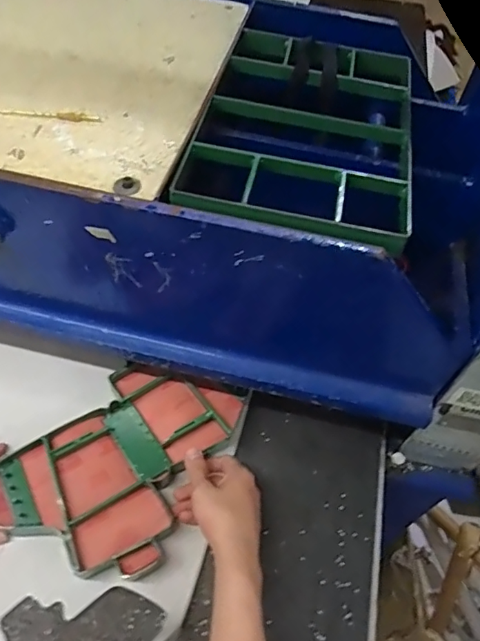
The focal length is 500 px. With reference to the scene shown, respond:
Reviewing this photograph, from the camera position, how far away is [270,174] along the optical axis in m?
0.46

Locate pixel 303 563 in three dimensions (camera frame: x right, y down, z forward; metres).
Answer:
(0.070, 0.270, 0.553)

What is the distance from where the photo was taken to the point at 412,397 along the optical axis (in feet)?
1.77

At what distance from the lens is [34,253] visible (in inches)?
24.38

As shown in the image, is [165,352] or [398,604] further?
[398,604]

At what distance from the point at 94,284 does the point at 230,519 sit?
373mm

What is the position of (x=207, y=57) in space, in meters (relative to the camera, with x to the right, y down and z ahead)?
(-0.037, -0.304, 0.577)

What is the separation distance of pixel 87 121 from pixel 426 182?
13.55 inches

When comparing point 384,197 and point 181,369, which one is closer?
point 384,197

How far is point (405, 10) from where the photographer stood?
171.5 centimetres

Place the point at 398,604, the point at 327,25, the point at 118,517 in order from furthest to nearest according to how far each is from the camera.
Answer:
the point at 398,604
the point at 327,25
the point at 118,517

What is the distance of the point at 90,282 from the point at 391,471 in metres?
0.48

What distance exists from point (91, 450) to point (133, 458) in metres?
0.05

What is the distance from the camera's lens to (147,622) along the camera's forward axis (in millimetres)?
509

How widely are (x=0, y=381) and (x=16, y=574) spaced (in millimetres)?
229

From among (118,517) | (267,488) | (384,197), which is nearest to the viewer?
(384,197)

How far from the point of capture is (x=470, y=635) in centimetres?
121.9

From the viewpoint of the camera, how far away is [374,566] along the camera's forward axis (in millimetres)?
566

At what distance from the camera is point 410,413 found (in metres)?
0.54

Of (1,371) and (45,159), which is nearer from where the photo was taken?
(45,159)

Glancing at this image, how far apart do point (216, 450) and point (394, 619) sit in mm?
627

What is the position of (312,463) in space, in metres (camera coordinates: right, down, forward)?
(0.091, 0.178, 0.620)

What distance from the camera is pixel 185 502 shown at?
0.56 metres
